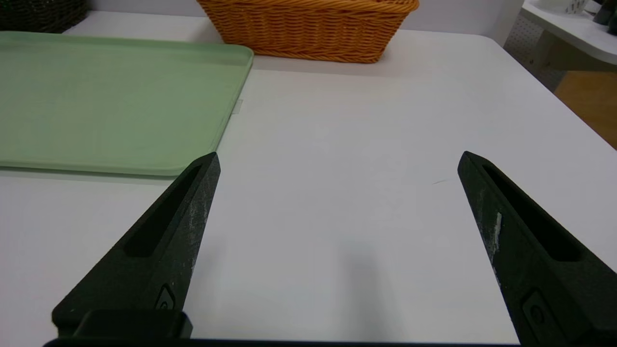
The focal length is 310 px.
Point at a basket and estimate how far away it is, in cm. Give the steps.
Pixel: (339, 30)
Edge pixels: (218, 31), (395, 31)
Size in the image = 395 - 218 = 177 px
True size ≈ 23.6 cm
Depth = focal length × true size / size in the image = 310 × 23.6 / 177 = 41.3 cm
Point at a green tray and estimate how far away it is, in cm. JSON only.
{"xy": [116, 104], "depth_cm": 33.0}
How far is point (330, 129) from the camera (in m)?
0.32
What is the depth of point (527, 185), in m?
0.27
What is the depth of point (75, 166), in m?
0.26
